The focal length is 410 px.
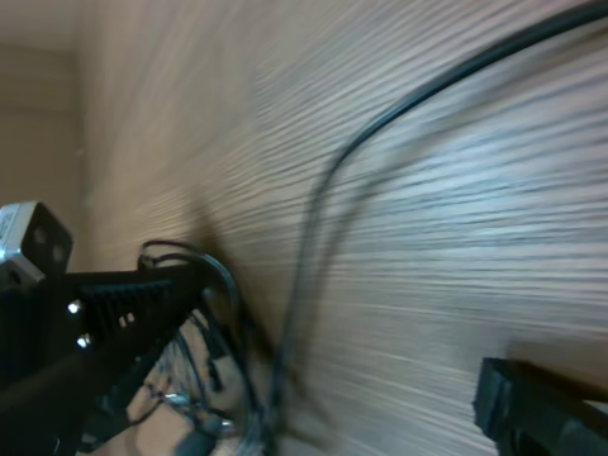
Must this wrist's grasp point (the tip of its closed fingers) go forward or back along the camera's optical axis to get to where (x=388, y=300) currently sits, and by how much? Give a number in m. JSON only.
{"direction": "forward", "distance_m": 0.036}

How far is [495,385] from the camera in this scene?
93 mm

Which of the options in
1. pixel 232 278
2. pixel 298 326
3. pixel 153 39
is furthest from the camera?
pixel 153 39

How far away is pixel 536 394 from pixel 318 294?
0.092 meters

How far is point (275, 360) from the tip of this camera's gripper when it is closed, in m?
0.102

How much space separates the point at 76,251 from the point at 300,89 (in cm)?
68.6

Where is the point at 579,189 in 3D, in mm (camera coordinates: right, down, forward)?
(56, -8, 85)

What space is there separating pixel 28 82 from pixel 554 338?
849mm

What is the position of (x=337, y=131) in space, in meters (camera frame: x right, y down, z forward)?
(0.012, -0.034, 0.146)

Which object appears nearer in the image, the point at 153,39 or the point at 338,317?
the point at 338,317

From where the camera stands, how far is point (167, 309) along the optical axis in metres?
0.207

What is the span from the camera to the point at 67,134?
2.366 ft

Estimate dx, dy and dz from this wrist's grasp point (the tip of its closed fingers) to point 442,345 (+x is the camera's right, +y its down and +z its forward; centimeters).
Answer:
(4.1, -0.2, 2.0)

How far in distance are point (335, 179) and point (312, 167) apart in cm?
1.5

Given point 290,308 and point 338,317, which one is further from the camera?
point 290,308

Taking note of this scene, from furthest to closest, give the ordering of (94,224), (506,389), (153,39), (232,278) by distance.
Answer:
(94,224) → (153,39) → (232,278) → (506,389)

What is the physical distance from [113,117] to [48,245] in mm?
284

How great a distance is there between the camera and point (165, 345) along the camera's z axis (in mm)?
208

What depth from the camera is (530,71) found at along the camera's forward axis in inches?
3.59

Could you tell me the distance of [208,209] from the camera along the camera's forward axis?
0.250 metres

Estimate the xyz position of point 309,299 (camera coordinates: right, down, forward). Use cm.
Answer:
(0.2, 2.9, 16.7)

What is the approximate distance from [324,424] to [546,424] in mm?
104

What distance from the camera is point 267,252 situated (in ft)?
0.630

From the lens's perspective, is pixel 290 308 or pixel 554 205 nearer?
pixel 554 205

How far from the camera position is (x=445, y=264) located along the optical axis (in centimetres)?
11.2

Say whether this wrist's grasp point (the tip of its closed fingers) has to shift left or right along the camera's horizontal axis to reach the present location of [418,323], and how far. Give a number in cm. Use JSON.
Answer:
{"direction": "right", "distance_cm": 3.6}

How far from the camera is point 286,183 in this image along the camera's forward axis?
175 mm
